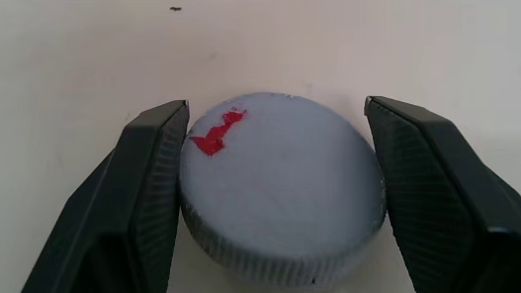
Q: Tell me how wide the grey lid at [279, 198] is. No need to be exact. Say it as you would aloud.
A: four centimetres
